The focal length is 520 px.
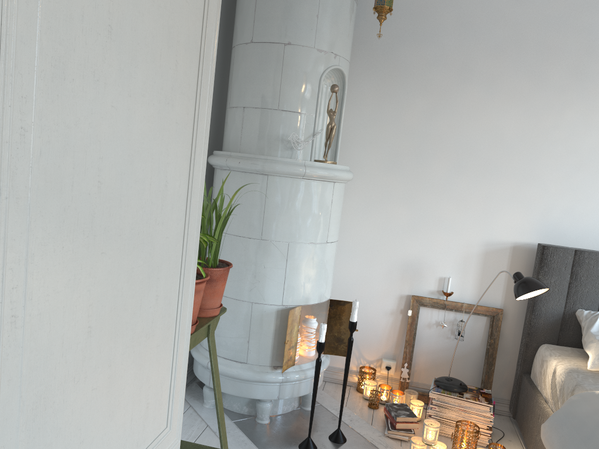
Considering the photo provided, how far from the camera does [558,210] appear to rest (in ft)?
9.65

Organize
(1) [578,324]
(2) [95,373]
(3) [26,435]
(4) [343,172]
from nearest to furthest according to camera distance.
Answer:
(3) [26,435], (2) [95,373], (4) [343,172], (1) [578,324]

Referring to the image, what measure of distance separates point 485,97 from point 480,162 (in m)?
0.36

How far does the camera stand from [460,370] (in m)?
3.14

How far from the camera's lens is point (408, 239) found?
3123 mm

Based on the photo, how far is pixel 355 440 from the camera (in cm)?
258

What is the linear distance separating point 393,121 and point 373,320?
1.21m

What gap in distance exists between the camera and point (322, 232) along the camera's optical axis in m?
2.60

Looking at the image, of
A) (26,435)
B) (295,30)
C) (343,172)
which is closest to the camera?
(26,435)

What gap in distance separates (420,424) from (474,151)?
61.7 inches

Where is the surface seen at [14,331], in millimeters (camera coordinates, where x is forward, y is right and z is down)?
(492, -270, 92)

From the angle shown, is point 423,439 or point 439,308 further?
point 439,308

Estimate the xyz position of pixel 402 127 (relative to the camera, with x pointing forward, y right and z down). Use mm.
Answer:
(3065, 610, -632)

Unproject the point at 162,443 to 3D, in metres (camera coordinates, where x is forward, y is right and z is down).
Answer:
(0.89, -0.23, 0.36)

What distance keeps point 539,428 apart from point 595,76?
6.20 ft

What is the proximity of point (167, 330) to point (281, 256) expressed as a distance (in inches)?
65.7

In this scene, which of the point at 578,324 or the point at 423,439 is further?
the point at 578,324

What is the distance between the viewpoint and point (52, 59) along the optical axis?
50cm

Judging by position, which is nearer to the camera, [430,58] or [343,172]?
[343,172]

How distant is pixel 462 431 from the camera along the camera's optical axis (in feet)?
8.85

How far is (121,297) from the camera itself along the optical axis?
2.26ft

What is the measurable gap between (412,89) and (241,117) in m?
1.10

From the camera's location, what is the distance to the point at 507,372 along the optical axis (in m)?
3.09
